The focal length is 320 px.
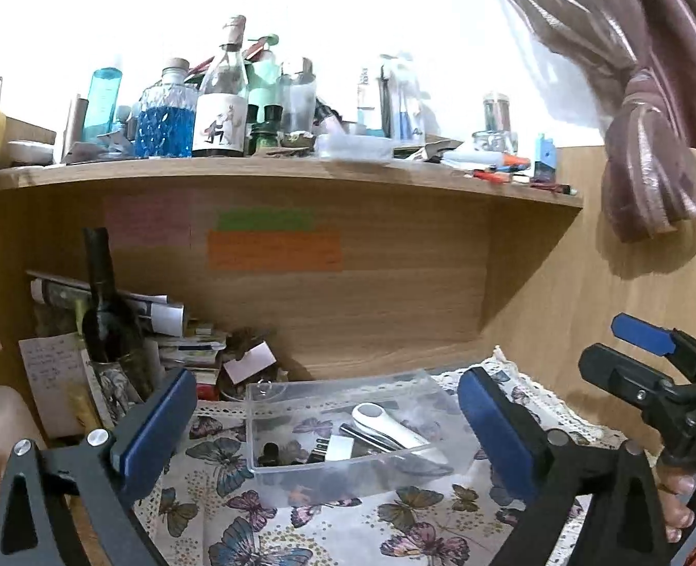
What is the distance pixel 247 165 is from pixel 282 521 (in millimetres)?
344

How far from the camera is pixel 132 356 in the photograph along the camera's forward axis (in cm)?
26.9

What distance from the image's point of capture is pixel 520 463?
0.065m

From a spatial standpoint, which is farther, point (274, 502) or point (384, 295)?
point (384, 295)

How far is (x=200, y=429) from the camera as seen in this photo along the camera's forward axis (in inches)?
14.25

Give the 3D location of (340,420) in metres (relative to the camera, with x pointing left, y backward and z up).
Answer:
(0.009, -0.437, -0.203)

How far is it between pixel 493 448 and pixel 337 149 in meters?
0.227

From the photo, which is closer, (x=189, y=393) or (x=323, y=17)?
(x=189, y=393)

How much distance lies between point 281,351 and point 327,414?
0.444 ft

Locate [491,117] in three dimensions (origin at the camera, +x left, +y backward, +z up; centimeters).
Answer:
(-26.3, -47.3, 29.5)

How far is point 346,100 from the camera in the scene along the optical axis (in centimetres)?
46.4

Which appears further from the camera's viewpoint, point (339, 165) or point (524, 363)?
point (524, 363)

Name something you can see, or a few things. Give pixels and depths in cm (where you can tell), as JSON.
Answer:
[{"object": "dark wine bottle", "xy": [107, 308], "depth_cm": 25.5}, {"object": "clear plastic box", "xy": [277, 468]}, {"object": "wooden shelf", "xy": [277, 174], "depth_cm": 24.5}, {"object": "butterfly-print cloth", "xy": [277, 555]}, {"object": "curtain", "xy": [648, 153]}]

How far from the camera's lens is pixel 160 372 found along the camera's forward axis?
330 millimetres

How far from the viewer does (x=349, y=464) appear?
0.271 meters

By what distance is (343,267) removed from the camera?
51.6 cm

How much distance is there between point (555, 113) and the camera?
432 mm

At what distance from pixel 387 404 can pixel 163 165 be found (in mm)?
453
